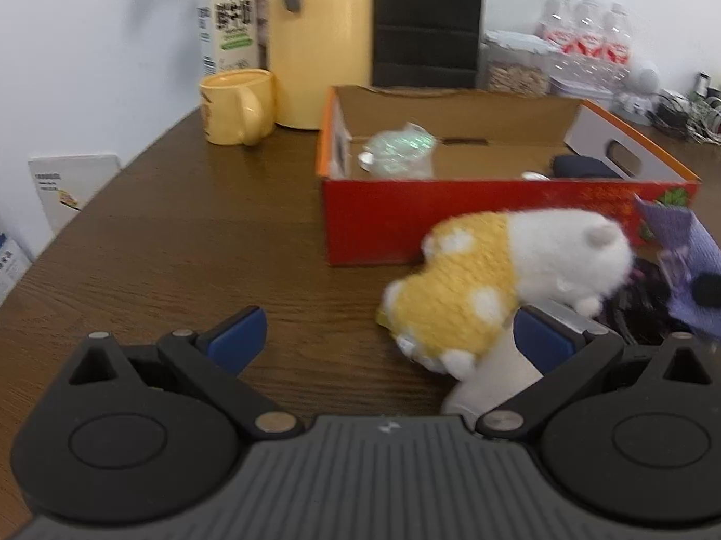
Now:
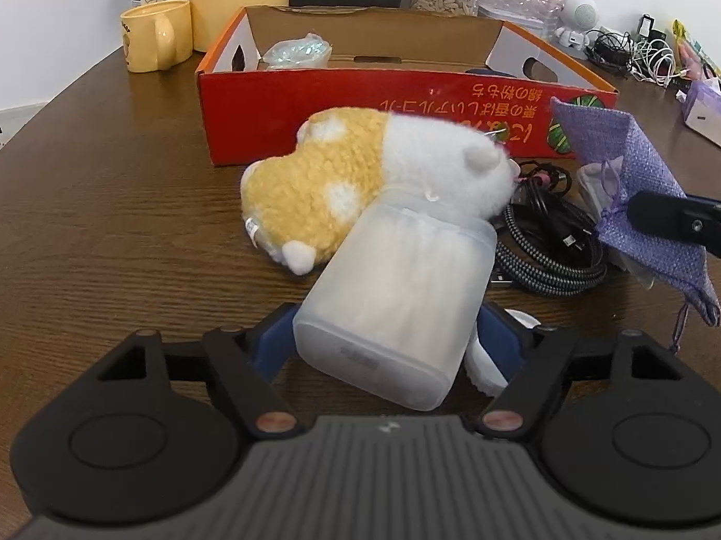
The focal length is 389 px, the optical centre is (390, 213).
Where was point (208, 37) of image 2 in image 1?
[292, 112]
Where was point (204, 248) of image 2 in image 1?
[338, 360]
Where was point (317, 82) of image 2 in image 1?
[439, 192]
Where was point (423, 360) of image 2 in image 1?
hidden
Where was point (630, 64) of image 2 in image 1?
[690, 126]
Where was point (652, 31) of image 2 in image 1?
[708, 90]
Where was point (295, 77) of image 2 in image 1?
[423, 187]
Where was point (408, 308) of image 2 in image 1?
hidden
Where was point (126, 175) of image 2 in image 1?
[232, 269]
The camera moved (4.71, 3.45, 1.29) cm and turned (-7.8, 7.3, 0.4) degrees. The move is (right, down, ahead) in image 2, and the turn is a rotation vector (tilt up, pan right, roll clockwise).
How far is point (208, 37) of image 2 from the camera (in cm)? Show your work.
In image 1: (292, 112)
Lens distortion: too large to triangulate
Estimated depth ≈ 42.1 cm
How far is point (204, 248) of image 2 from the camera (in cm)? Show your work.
In image 1: (338, 360)
Lens distortion: too large to triangulate
Estimated depth ≈ 19.5 cm
